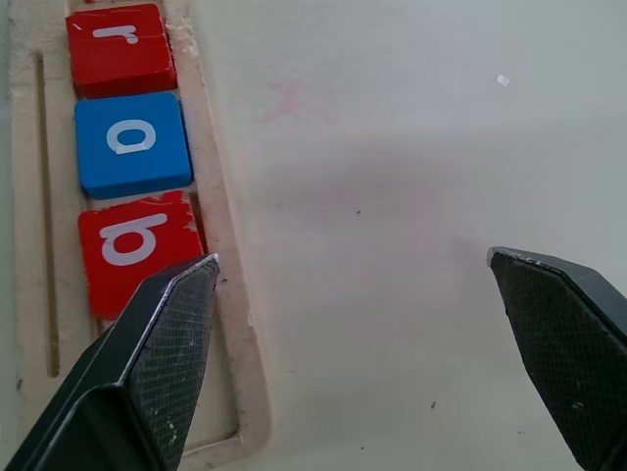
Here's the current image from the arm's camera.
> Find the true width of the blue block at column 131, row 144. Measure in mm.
31 mm
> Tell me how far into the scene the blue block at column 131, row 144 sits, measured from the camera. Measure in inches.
4.6 in
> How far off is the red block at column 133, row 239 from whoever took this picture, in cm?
10.6 cm
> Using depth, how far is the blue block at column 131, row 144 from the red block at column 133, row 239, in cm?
3.1 cm
